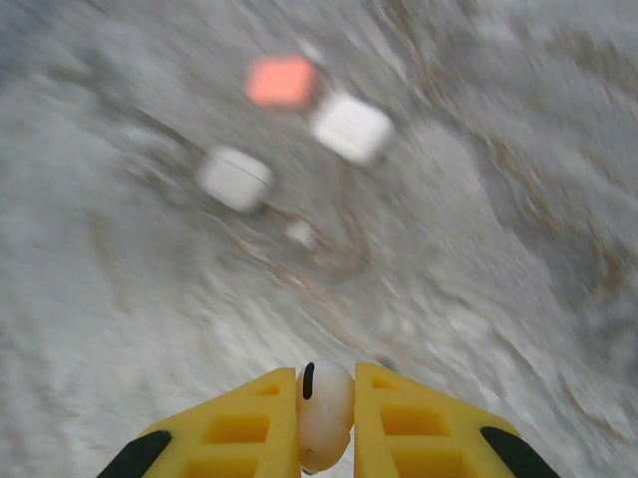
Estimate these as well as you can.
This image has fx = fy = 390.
**Estimate the camera's range to pixel (123,108). Tell me briefly.**
Looks like 16.6 inches.

**So how far is pixel (123,108) from pixel (544,91)? Tell me briefly.**
Somewhere around 15.9 inches.

**Any idea how far pixel (202,119) is from pixel (183,271)? Tell me briefly.**
6.0 inches or so.

